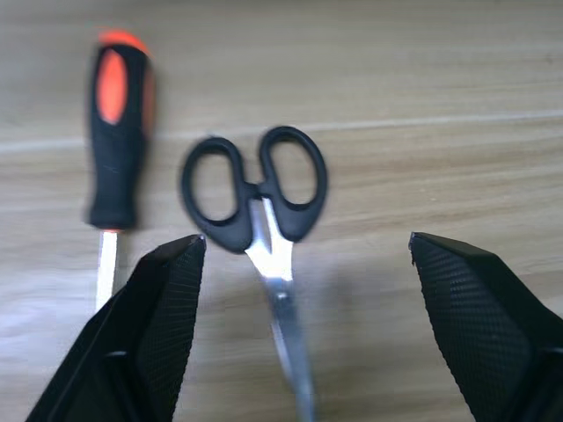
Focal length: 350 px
Along the viewing direction, how far away is the red-and-black handle seen at column 120, row 140? A rough figure will do. Use a full sentence.
The depth of the red-and-black handle seen at column 120, row 140 is 151 millimeters.
Along the viewing direction, how far away is the scissors seen at column 259, row 198? A rough figure will do. Use a full sentence.
The depth of the scissors seen at column 259, row 198 is 165 millimeters.
Along the viewing direction, how far away is the surface at column 456, row 249? A rough figure will do. Use a full sentence.
The depth of the surface at column 456, row 249 is 83 millimeters.
